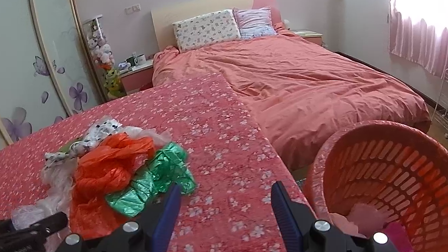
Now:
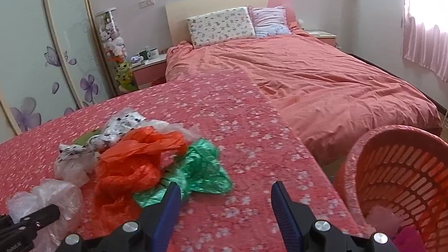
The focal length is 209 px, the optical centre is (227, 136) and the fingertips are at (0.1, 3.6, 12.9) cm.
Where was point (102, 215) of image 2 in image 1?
[78, 214]
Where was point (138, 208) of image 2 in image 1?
[108, 207]
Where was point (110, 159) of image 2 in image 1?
[86, 164]
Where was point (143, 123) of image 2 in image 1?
[120, 129]
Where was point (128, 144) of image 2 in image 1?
[102, 150]
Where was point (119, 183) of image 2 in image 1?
[92, 185]
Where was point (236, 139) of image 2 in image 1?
[205, 141]
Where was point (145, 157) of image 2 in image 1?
[116, 161]
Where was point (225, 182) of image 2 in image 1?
[190, 183]
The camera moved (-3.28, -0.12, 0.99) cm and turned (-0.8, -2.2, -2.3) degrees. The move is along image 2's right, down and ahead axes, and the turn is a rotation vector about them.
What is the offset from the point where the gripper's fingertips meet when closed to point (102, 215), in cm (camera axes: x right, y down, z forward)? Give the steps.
In image 1: (78, 214)
Lens distortion: too large to triangulate
Depth ≈ 15.4 cm
Right of the camera ≈ -11.2 cm
Down from the camera ≈ 7.1 cm
From the fingertips = (right, down, depth) − fingertips = (-11.2, 7.1, 15.4) − (0.1, 3.6, 12.9) = (-11.3, 3.5, 2.5) cm
Would closing now pinch that exact spot? no
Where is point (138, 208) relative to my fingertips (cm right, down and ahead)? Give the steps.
In image 1: (108, 207)
Lens distortion: too large to triangulate
Depth ≈ 17.0 cm
Right of the camera ≈ -8.1 cm
Down from the camera ≈ 6.5 cm
From the fingertips = (right, down, depth) − fingertips = (-8.1, 6.5, 17.0) − (0.1, 3.6, 12.9) = (-8.2, 2.9, 4.1) cm
Would closing now pinch that exact spot? no
